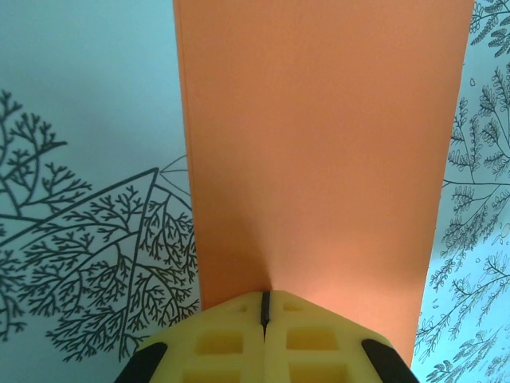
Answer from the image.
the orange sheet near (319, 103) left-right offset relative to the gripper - 1.5 centimeters right.
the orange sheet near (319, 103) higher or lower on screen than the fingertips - Higher.
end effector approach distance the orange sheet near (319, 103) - 1.7 centimeters.
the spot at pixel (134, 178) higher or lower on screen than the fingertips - Higher.
